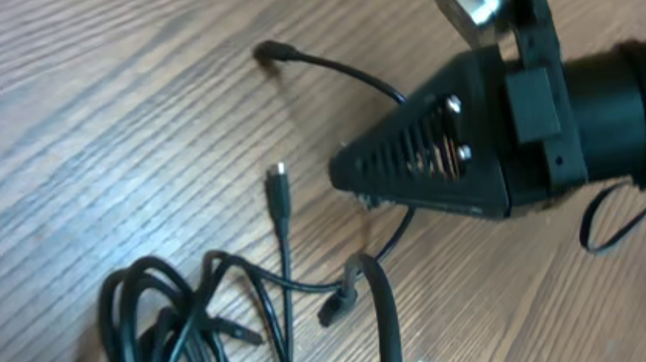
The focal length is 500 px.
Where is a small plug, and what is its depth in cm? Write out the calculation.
Location: (341, 301)
Opposite edges: (320, 323), (354, 289)
Span in the image = √((354 - 320)² + (323 - 289)²) = 48 px
Real span ≈ 2.7 cm
Distance = focal length × real span / span in the image = 500 × 2.7 / 48 = 28.1 cm
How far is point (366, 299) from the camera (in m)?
0.306
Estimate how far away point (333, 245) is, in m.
0.303
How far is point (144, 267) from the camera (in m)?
0.235
